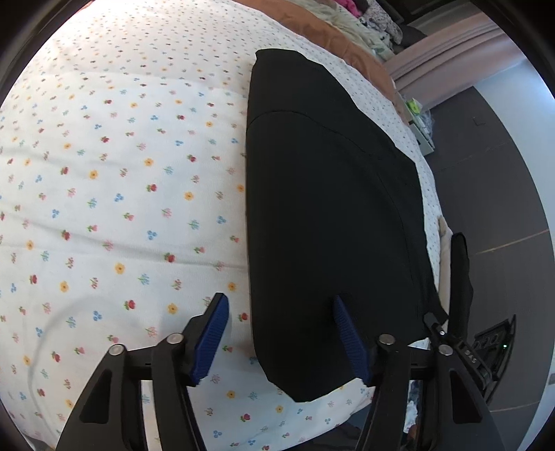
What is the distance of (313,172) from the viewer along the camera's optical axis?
6.16 inches

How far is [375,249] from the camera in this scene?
175mm

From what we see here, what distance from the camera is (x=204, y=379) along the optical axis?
0.119 metres

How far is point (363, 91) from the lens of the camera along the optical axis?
481 millimetres

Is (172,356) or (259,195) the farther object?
(259,195)

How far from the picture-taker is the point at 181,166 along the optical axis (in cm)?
15.1

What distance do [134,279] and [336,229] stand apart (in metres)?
0.145

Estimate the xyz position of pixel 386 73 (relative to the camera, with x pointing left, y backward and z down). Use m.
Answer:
(-0.437, -0.578, -0.680)

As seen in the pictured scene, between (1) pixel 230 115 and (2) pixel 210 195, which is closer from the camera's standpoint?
(2) pixel 210 195

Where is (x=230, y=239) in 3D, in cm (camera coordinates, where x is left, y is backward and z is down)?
(3.7, -16.0, -0.1)

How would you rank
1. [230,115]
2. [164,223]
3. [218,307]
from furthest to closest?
[230,115] > [164,223] > [218,307]

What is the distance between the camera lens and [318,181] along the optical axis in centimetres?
15.6

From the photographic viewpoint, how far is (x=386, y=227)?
198 mm

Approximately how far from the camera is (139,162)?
0.432 ft

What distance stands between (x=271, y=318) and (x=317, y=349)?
0.116ft

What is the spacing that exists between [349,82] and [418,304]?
1.894 feet

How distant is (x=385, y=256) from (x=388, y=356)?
0.137m

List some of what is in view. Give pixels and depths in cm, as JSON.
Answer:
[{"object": "black garment", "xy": [329, 215], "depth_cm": 15.3}, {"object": "floral bed", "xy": [121, 173], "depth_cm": 12.2}]
